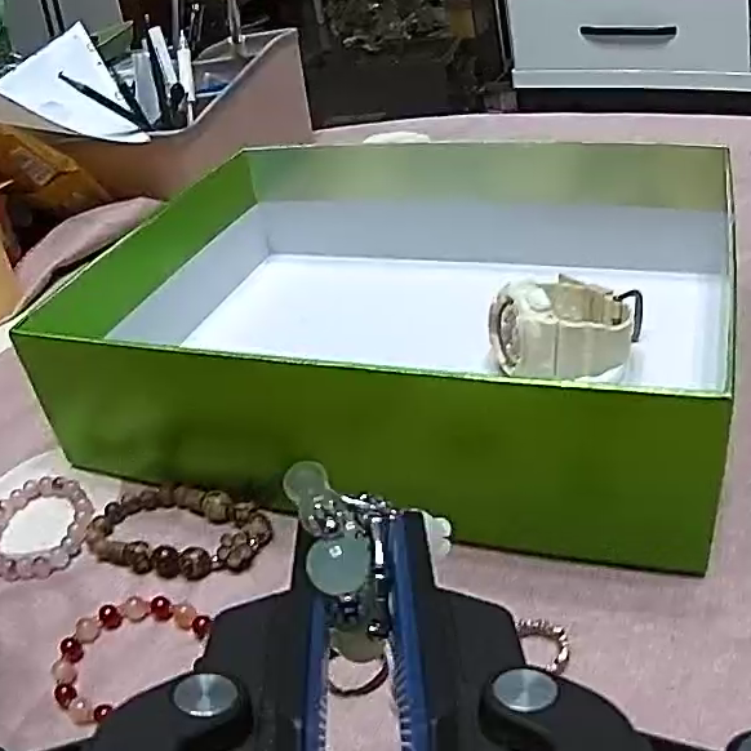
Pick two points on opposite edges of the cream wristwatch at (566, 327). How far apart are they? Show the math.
Actual span ≈ 6.6 cm
Edges: (489, 327), (640, 327)
Apparent span = 640 − 489 = 151 px
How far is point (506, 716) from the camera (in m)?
0.070
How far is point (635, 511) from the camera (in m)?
0.233
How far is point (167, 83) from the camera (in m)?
0.603
